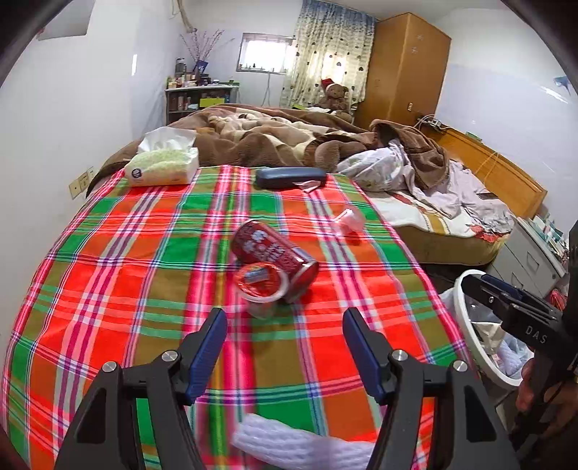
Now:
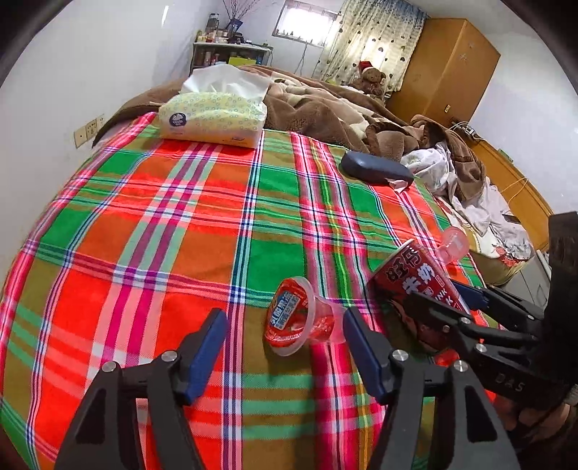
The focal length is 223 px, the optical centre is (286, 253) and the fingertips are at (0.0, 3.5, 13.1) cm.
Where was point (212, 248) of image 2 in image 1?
[148, 244]
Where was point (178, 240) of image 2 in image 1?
[131, 242]
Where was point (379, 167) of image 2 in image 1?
[288, 175]
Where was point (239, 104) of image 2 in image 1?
[174, 155]
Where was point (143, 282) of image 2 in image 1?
[112, 263]
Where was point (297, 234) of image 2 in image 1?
[198, 232]
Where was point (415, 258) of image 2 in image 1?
[250, 228]
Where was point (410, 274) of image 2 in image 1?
[247, 239]
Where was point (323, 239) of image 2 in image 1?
[216, 232]
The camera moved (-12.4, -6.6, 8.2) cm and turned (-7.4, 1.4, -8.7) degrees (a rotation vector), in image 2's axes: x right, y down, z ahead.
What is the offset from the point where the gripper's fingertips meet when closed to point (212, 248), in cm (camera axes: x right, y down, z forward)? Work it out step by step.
Same point in image 1: (148, 244)
Lens distortion: too large to triangulate
Depth by eye ≈ 15.4 cm
Right of the camera ≈ -5.3 cm
Down from the camera ≈ -0.4 cm
Offset = (right, down, depth) − fingertips = (-5.3, -0.4, 15.4) − (0.0, 3.5, 13.1) = (-5.3, -3.9, 2.3) cm
Between the fingers? no
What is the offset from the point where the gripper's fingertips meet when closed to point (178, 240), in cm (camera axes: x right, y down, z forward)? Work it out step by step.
Same point in image 1: (131, 242)
Lens distortion: too large to triangulate
Depth by eye ≈ 14.9 cm
Right of the camera ≈ -7.9 cm
Down from the camera ≈ -1.0 cm
Offset = (right, down, depth) − fingertips = (-7.9, -1.0, 14.9) − (0.0, 3.5, 13.1) = (-7.9, -4.5, 1.8) cm
Between the fingers? no
